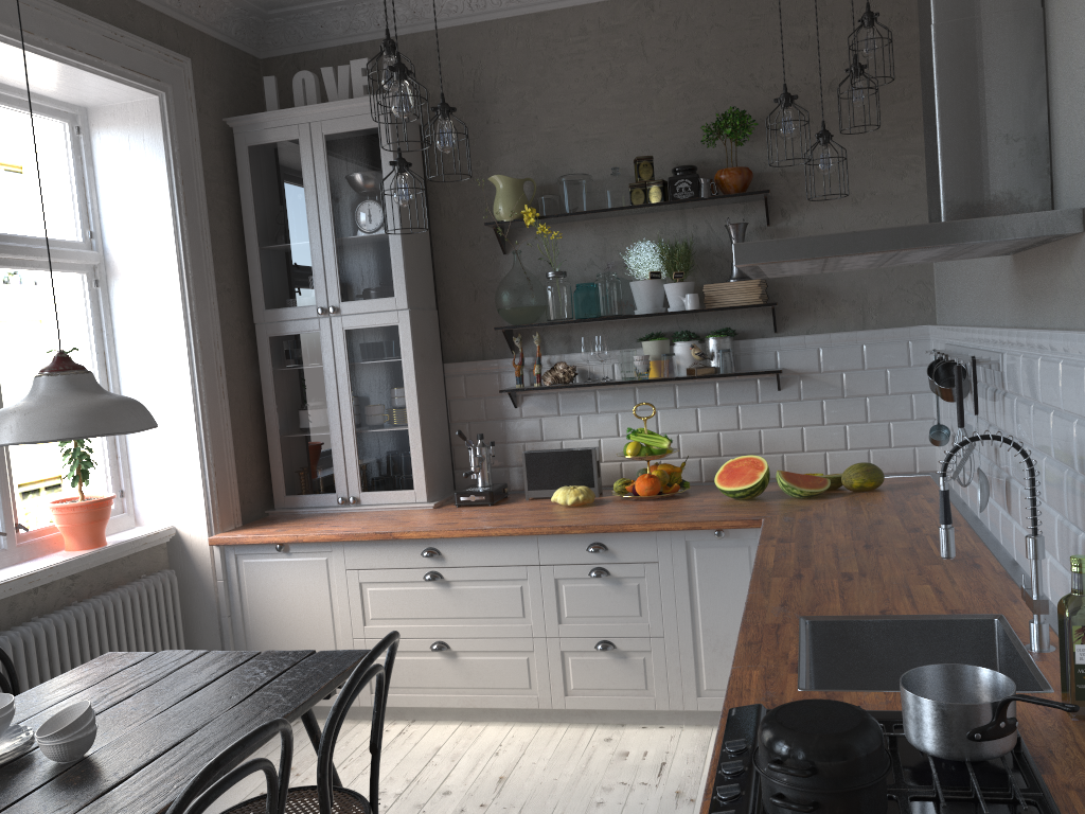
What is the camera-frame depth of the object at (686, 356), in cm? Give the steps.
Opposite edges: (684, 329), (684, 376)
Physical size parallel to the image plane ≈ 21.8 cm
Size in the image = 376 - 329 = 47 px
Focal length ≈ 940 px
Depth = focal length * physical size / size in the image = 940 * 21.8 / 47 = 436.0 cm
